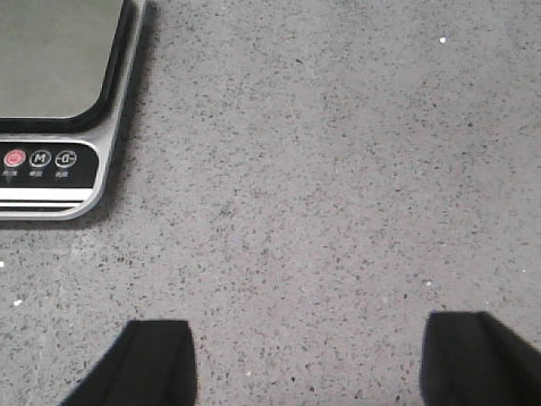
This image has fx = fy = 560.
estimated depth of the surface at column 535, row 296 ... 29.8 cm
range to the surface at column 520, row 197 ... 33.1 cm
estimated 3D distance, the surface at column 448, row 81 to the surface at column 484, row 178 ... 8.2 cm
more distant: the surface at column 19, row 350 or the surface at column 448, row 81 ... the surface at column 448, row 81
the surface at column 523, row 157 distance from the surface at column 19, row 350 ... 31.0 cm
nearer of the surface at column 43, row 371 and the surface at column 523, row 157 ... the surface at column 43, row 371
